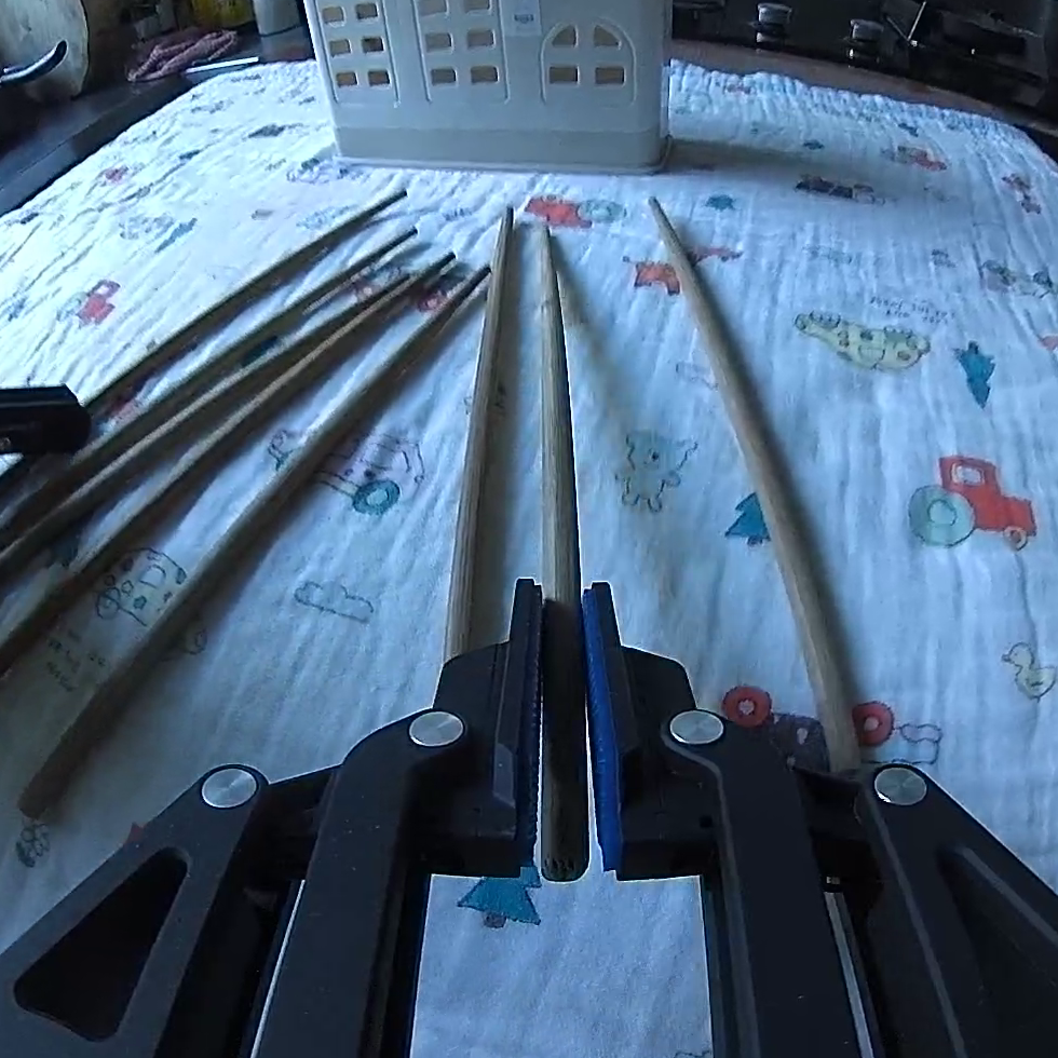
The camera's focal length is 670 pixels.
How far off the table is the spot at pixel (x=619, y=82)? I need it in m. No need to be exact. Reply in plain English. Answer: Its height is 0.05 m.
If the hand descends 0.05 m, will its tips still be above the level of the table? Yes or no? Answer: No
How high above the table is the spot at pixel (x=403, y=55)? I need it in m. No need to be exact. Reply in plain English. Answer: Its height is 0.06 m.
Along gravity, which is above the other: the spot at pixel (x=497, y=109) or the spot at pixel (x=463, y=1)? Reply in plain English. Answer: The spot at pixel (x=463, y=1) is higher.
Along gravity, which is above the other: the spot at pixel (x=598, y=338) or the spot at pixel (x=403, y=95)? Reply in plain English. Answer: The spot at pixel (x=403, y=95) is higher.
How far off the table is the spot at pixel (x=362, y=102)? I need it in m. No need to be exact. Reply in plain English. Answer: It's 0.04 m up.
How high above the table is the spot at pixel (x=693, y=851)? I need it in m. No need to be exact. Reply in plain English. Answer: Its height is 0.07 m.
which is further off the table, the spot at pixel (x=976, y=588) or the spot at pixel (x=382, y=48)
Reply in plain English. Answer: It's the spot at pixel (x=382, y=48).
